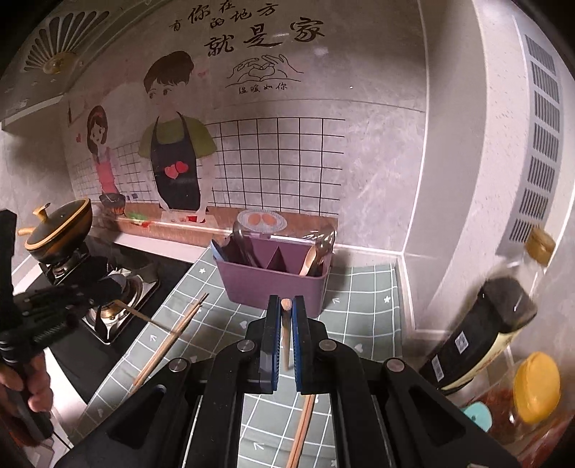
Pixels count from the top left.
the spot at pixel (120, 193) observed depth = 0.59m
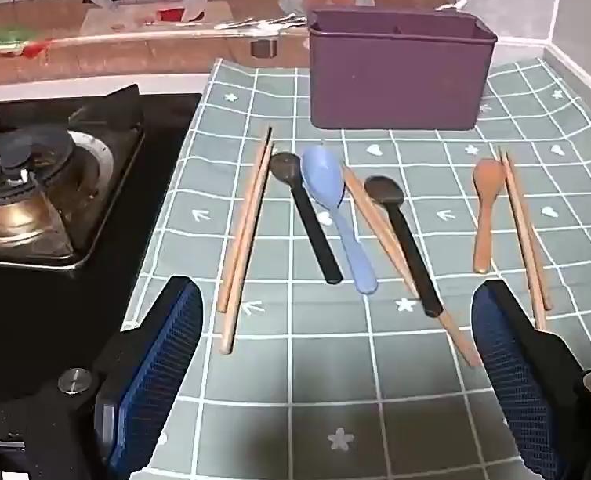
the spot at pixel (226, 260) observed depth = 0.34m
